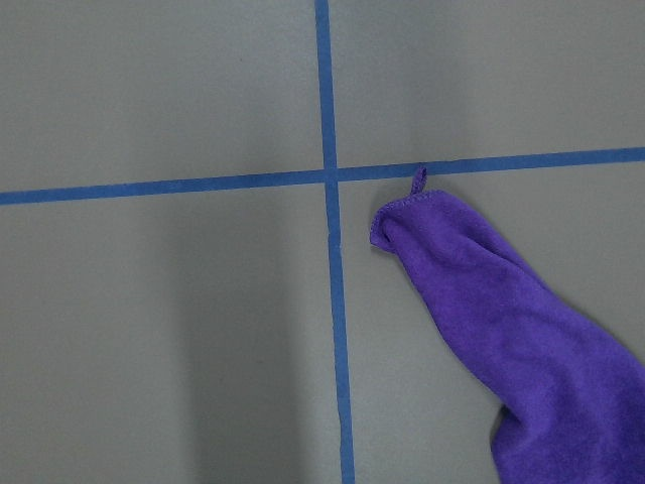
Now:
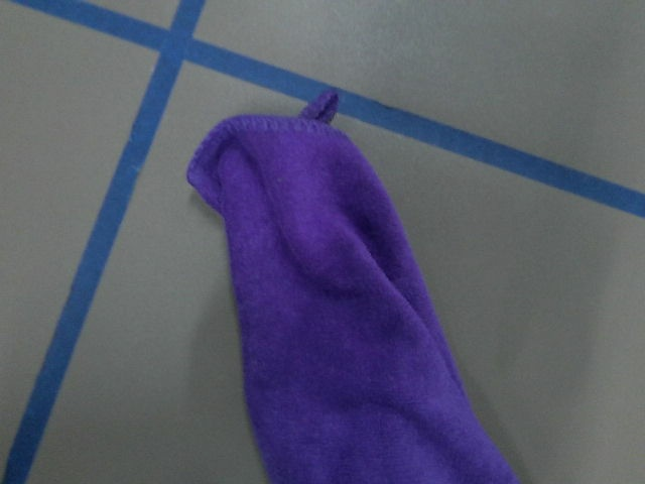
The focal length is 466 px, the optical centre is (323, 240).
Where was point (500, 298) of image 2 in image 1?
[553, 237]
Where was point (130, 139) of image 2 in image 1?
[329, 233]
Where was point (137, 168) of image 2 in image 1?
[338, 246]
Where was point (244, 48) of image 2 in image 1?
[366, 162]
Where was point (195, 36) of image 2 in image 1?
[338, 167]
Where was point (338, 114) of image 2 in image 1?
[428, 176]
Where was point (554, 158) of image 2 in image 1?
[555, 150]
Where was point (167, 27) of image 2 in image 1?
[322, 168]
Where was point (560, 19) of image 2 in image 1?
[529, 71]
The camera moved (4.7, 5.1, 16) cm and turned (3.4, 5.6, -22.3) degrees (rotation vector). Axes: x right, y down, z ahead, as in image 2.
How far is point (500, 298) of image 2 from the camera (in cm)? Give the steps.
Match in image 1: (553, 237)
Lens distortion: small
Without the rotation = (553, 237) rotated by (-3.4, -5.6, 22.3) degrees = (481, 340)
Disparity in y = 340 - 298 = 42 px
Pixels from centre = 340 - 240 = 100 px
Depth = (focal length · move down - pixels from centre · move ahead) / disparity = (466 · 5.1 - 100 · 16) / 42 = (2376.6 - 1600) / 42 = 776.6 / 42 = 18.5 cm
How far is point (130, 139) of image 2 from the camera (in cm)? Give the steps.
Match in image 1: (329, 233)
Lens distortion: small
Without the rotation = (329, 233) rotated by (-3.4, -5.6, 22.3) degrees = (281, 254)
Disparity in x = 281 - 130 = 151 px
Pixels from centre = 281 - 323 = -42 px
Depth = (focal length · move right - pixels from centre · move ahead) / disparity = (466 · 4.7 - (-42) · 16) / 151 = (2190.2 - (-672)) / 151 = 2862.2 / 151 = 19.0 cm
